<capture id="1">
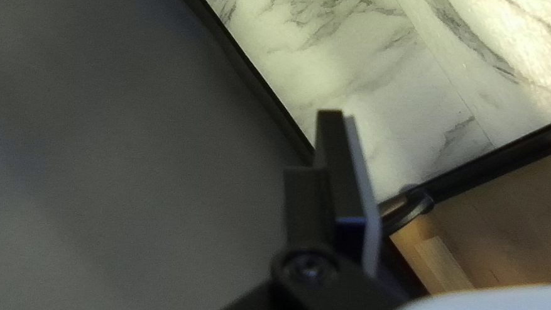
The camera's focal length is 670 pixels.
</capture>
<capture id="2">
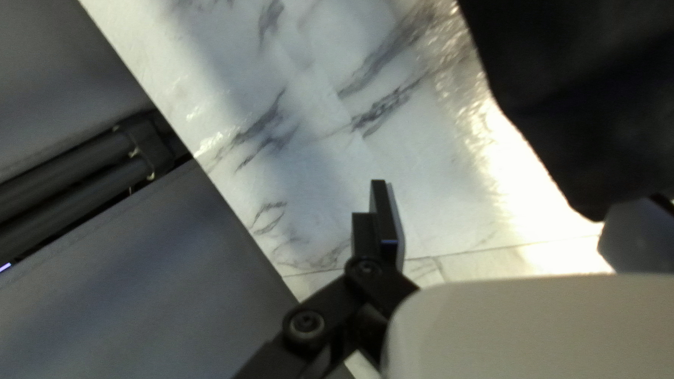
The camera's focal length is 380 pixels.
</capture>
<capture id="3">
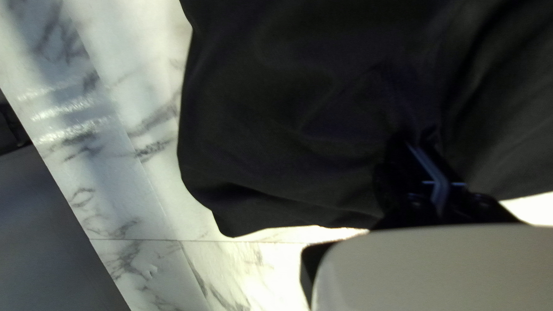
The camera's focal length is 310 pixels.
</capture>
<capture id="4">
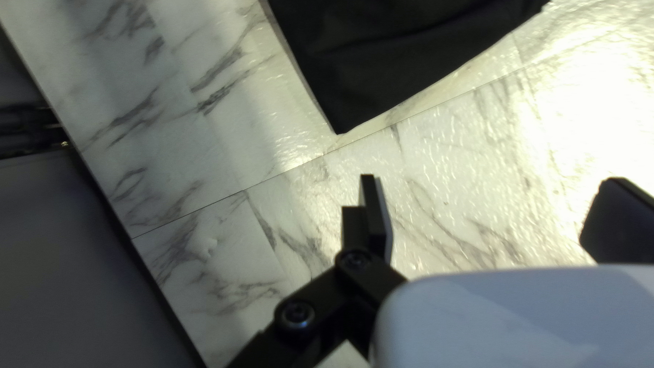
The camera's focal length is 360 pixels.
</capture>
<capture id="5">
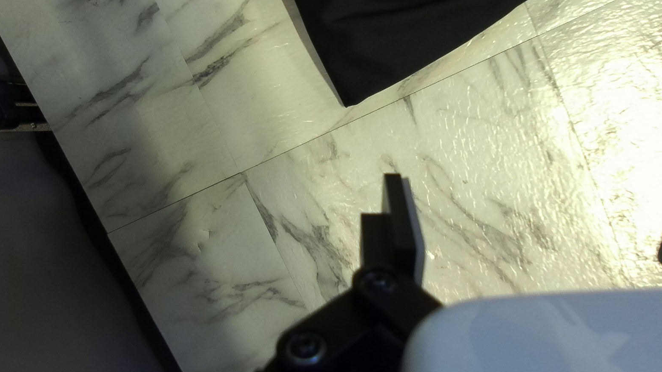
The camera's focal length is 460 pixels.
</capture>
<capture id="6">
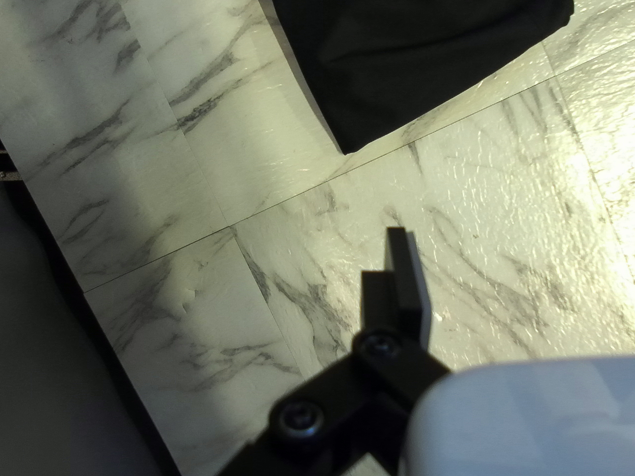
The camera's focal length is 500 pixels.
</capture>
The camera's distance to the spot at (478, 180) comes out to 17.1 inches.
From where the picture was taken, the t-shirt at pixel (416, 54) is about 15.7 inches away.
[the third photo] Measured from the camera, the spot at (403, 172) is 5.6 inches away.
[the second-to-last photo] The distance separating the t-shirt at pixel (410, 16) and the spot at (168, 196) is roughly 11.3 inches.
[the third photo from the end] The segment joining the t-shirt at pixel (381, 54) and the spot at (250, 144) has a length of 6.4 inches.
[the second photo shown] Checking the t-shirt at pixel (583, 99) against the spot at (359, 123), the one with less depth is the t-shirt at pixel (583, 99).
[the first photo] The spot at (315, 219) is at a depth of 4.9 inches.
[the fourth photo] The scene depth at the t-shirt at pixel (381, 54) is 13.0 inches.
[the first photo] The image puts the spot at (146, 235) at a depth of 19.8 inches.
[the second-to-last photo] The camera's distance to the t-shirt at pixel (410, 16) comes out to 15.8 inches.
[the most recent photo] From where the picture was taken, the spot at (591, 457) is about 2.5 inches away.
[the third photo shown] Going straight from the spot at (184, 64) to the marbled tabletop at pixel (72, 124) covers 6.4 inches.
